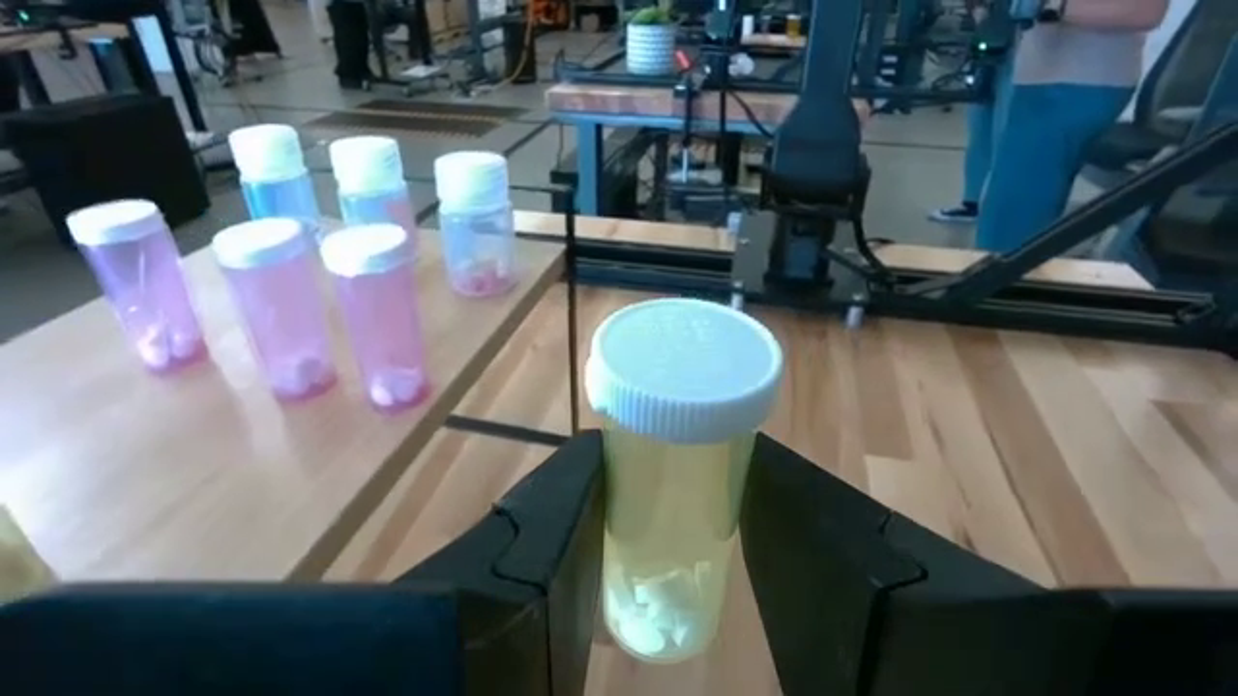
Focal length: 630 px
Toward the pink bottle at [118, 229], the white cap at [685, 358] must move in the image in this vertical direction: up.
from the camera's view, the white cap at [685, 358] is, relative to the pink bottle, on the right.
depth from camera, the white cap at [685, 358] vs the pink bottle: closer
